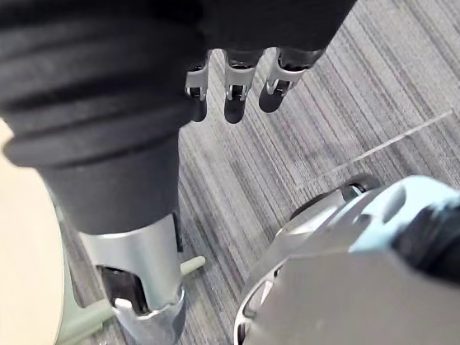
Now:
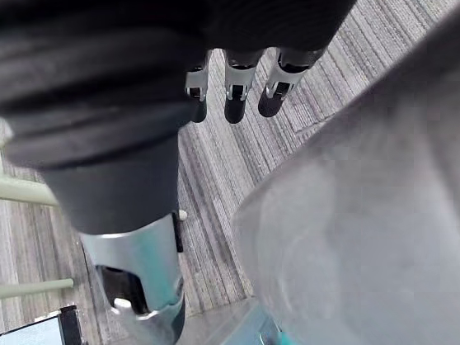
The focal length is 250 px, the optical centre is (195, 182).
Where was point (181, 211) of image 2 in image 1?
[200, 257]
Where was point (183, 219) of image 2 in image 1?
[202, 264]
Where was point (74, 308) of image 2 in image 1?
out of view
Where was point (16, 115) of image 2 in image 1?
on the gripper
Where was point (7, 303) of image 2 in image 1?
out of view
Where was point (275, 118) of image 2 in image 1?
[278, 172]
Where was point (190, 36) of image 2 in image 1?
on the gripper
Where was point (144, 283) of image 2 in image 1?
on the gripper
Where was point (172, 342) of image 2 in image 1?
on the gripper
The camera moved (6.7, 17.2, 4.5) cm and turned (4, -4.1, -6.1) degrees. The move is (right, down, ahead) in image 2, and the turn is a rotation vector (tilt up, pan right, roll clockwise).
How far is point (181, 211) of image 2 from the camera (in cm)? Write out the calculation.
Match in image 1: (200, 257)
Lens distortion: small
With the camera's turn undone = (200, 257) rotated by (-4, 4.1, 6.1) degrees = (209, 278)
Parallax in y = 278 - 211 = 67 px
Pixels from centre = 278 - 182 = 96 px
Depth = (focal length * move down - pixels from centre * move ahead) / parallax = (250 * 17.2 - 96 * 4.5) / 67 = (4300 - 432) / 67 = 3868 / 67 = 57.7 cm
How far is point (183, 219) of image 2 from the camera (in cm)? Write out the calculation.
Match in image 1: (202, 264)
Lens distortion: small
With the camera's turn undone = (202, 264) rotated by (-4, 4.1, 6.1) degrees = (210, 285)
Parallax in y = 285 - 219 = 66 px
Pixels from centre = 285 - 182 = 103 px
Depth = (focal length * move down - pixels from centre * move ahead) / parallax = (250 * 17.2 - 103 * 4.5) / 66 = (4300 - 463.5) / 66 = 3836.5 / 66 = 58.1 cm
